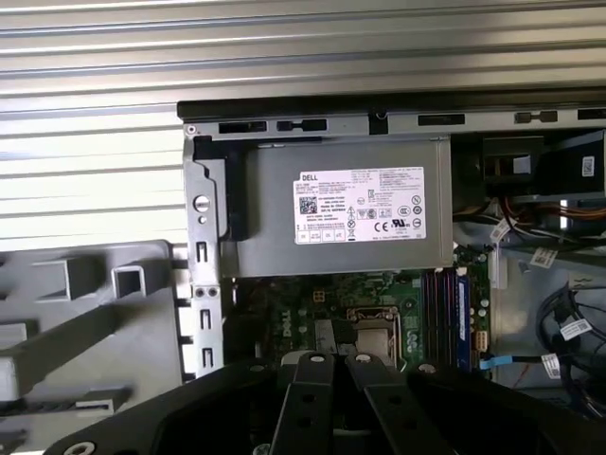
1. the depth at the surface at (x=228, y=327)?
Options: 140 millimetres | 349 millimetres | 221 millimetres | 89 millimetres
221 millimetres
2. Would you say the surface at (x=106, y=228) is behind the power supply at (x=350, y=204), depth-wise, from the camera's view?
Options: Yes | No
Yes
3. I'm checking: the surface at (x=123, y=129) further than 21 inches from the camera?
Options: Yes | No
No
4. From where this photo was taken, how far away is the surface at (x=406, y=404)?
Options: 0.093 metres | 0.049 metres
0.093 metres
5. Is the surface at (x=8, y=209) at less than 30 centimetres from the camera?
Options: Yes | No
No
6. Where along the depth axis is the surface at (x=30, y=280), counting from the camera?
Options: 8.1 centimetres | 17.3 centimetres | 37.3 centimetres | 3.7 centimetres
37.3 centimetres
